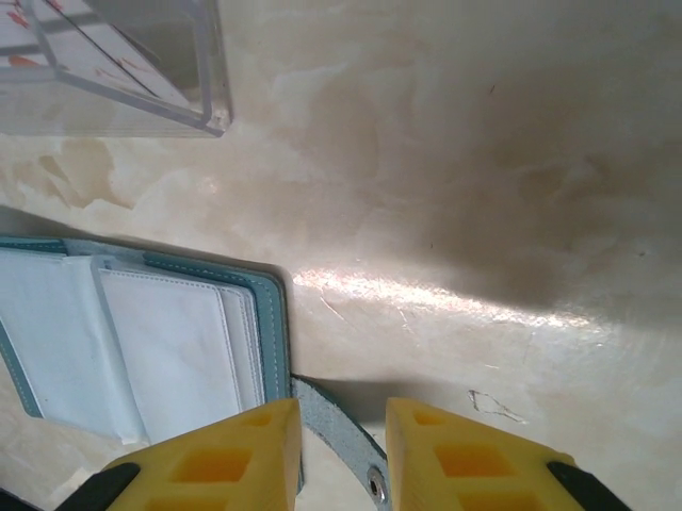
the point at (301, 60) camera range (meters): 0.10
the point at (79, 217) camera range (meters): 0.16
the point at (126, 258) camera range (meters): 0.16
the point at (260, 381) camera range (meters): 0.15
the point at (580, 58) camera range (meters): 0.08
the point at (401, 332) camera range (meters): 0.13
3D dist the point at (401, 332) to the point at (580, 58) (meters): 0.08
